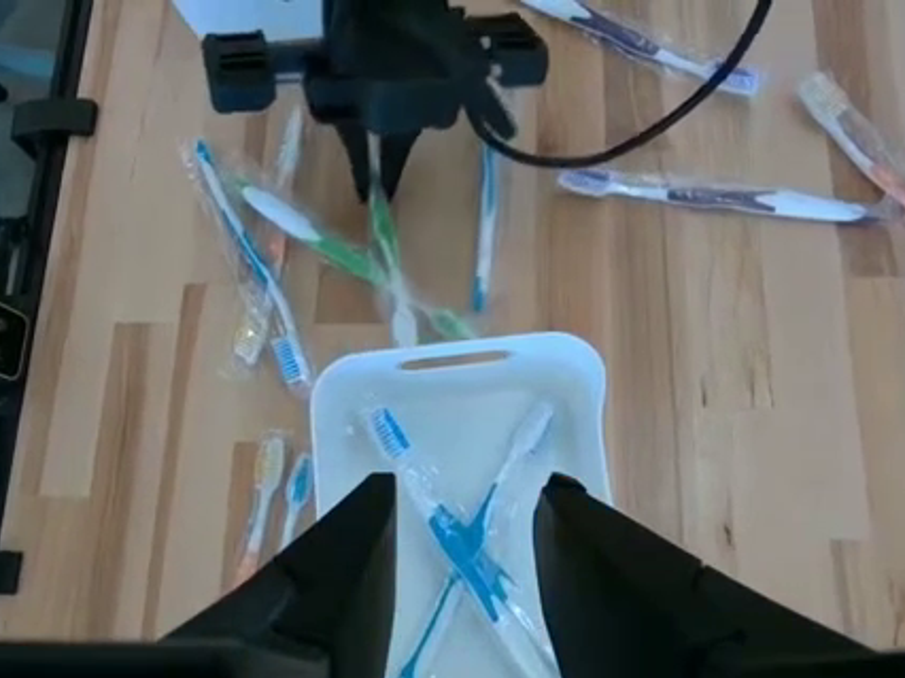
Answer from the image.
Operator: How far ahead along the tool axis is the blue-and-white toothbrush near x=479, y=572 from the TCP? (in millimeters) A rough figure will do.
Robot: Around 210 millimetres
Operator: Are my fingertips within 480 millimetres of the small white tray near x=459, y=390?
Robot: Yes
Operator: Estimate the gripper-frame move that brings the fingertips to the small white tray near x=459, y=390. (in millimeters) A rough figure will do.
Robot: 21 millimetres right, 79 millimetres down, 258 millimetres forward
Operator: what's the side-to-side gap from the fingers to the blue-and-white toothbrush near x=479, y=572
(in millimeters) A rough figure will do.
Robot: 30 millimetres right
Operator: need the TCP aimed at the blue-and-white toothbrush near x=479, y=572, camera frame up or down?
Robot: Down
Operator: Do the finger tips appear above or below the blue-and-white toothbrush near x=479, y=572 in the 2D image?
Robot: Above
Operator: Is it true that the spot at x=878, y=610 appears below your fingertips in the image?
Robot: Yes
